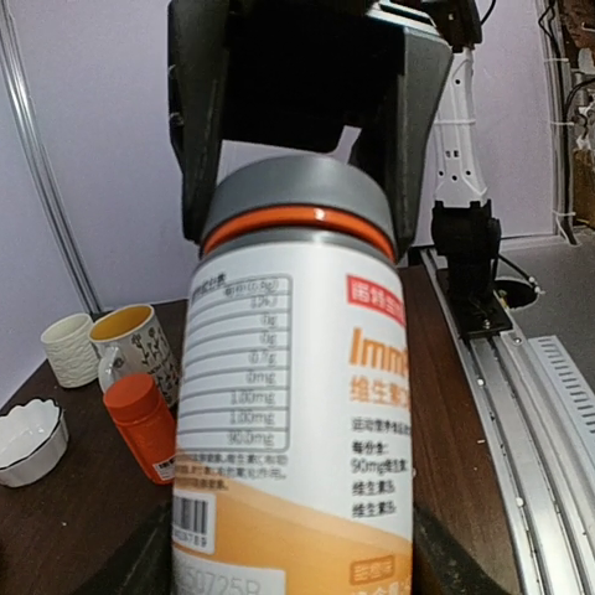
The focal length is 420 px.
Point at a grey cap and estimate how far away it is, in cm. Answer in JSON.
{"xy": [314, 180], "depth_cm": 8.7}
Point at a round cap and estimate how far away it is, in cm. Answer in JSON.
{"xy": [132, 397], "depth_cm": 34.7}
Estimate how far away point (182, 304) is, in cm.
79.0
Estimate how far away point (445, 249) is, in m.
0.495
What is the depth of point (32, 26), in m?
0.638
